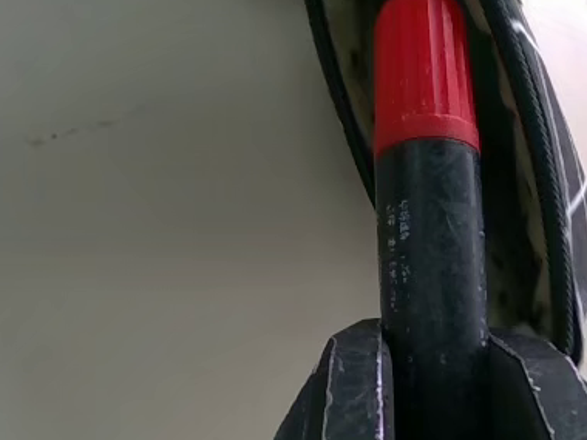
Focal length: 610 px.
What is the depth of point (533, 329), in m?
0.109
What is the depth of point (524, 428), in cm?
6.9
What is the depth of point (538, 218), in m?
0.109
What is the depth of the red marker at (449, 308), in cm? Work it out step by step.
Real size ≈ 1.5 cm
Edge pixels: (382, 312), (486, 307)
Size in the image = sqrt((486 - 382)^2 + (312 - 307)^2) = 104 px
Depth = focal length * real size / size in the image = 610 * 1.5 / 104 = 8.8 cm
